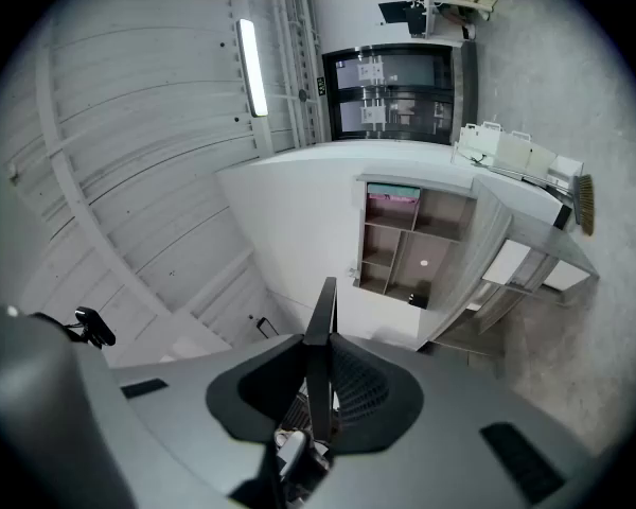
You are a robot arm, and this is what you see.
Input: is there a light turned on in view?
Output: Yes, a long strip light on the ceiling is lit.
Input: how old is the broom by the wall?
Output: The photo can't tell us how old the broom is.
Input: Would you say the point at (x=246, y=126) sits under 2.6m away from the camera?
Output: Yes
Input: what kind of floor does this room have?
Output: bare grey floor, looks like concrete
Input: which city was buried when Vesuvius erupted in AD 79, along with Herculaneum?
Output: Pompeii was buried in that eruption.
